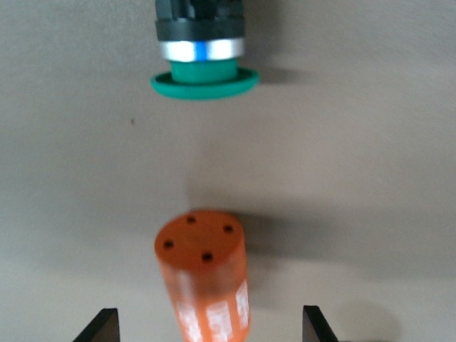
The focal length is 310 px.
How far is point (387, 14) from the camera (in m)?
0.106
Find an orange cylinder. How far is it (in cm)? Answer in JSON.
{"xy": [200, 250], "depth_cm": 15.3}
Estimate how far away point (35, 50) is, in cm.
13.6
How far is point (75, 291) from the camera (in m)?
0.250
